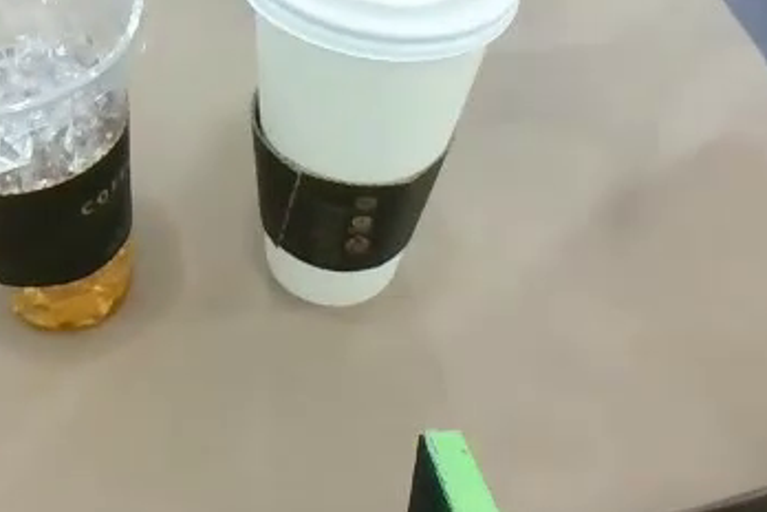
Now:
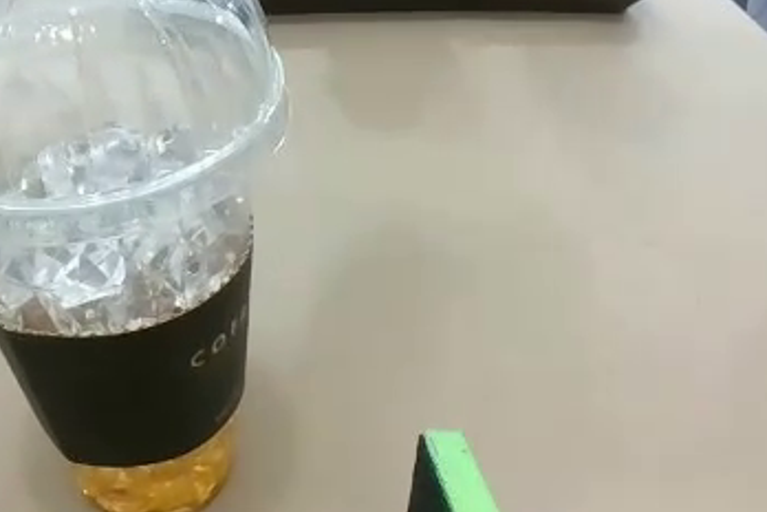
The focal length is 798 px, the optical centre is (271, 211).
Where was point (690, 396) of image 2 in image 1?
[518, 248]
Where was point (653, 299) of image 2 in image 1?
[498, 163]
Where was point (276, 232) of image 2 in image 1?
[179, 96]
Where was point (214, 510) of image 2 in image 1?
[116, 324]
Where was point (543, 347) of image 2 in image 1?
hidden
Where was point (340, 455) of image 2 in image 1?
[216, 282]
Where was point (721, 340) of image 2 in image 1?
[555, 204]
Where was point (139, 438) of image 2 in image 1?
[51, 265]
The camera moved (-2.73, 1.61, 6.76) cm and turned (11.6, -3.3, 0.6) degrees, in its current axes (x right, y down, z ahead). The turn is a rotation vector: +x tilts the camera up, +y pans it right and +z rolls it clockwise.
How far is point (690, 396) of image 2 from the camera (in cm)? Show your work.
In image 1: (518, 248)
Lens distortion: too large to triangulate
Estimated depth ≈ 27.8 cm
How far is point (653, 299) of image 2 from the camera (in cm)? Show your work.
In image 1: (498, 163)
Lens distortion: too large to triangulate
Estimated depth ≈ 32.0 cm
